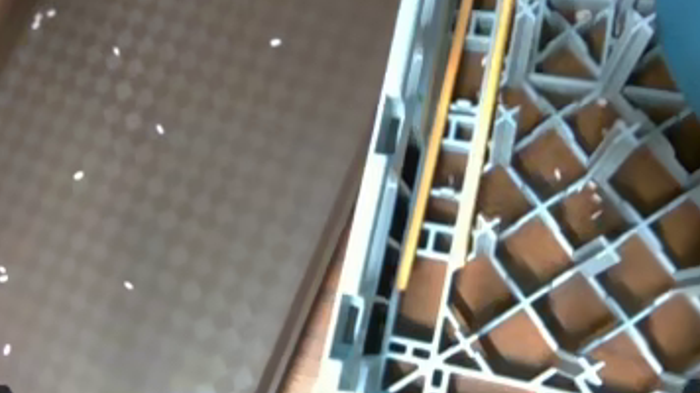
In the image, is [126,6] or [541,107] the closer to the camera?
[541,107]

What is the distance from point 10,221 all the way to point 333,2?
0.872ft

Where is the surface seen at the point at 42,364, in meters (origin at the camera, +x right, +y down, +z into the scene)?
(-0.199, 0.109, 0.410)

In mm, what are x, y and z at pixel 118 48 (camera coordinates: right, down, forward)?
(-162, -104, 448)

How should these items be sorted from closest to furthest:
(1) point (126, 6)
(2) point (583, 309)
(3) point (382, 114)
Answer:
(3) point (382, 114) → (2) point (583, 309) → (1) point (126, 6)

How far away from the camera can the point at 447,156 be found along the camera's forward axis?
1.245 feet

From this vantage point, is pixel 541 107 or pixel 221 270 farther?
pixel 221 270

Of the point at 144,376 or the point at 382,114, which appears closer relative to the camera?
the point at 382,114

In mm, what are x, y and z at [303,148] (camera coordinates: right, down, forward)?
(-29, -30, 405)

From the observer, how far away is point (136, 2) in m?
0.453

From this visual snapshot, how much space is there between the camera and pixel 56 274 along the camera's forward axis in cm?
42.1

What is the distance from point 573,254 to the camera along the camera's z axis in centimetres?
35.2

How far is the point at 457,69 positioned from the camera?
0.380 metres

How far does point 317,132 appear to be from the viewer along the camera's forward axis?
406mm

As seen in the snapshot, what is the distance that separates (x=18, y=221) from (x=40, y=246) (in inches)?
1.03

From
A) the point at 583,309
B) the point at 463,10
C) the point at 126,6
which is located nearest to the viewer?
the point at 583,309

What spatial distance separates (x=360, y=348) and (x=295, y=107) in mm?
180

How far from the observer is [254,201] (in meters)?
0.404

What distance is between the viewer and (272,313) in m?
0.387

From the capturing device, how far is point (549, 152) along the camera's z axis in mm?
374

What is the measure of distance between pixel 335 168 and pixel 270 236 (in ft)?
0.193

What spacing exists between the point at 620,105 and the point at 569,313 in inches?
4.80

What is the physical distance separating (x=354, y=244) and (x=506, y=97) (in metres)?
0.153
